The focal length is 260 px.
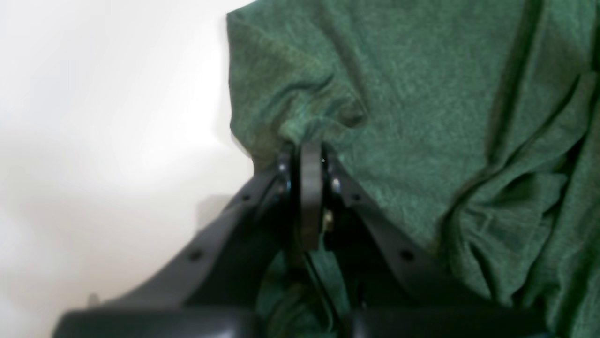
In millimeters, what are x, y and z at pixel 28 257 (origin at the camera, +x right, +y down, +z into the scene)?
(-140, 44, 126)

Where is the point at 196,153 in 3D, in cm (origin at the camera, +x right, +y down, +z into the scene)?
(-5.6, -0.9, 13.2)

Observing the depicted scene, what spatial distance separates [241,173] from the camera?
13.6 centimetres

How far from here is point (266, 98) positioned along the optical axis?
118 mm

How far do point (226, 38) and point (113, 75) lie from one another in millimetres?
58

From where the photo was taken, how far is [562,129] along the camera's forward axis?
0.146m

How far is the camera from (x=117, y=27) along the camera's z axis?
0.397 feet

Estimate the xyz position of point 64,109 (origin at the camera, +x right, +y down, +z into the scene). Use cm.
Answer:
(-11.6, -3.0, 12.2)

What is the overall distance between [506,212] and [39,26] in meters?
0.250

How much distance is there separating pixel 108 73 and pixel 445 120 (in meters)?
0.174

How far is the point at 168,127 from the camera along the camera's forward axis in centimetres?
12.9

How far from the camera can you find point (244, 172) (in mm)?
137

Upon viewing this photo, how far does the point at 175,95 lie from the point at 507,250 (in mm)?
193

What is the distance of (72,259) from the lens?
0.129m

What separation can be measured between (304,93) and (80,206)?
126 millimetres

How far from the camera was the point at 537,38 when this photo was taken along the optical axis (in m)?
0.144

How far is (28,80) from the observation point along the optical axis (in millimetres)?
118
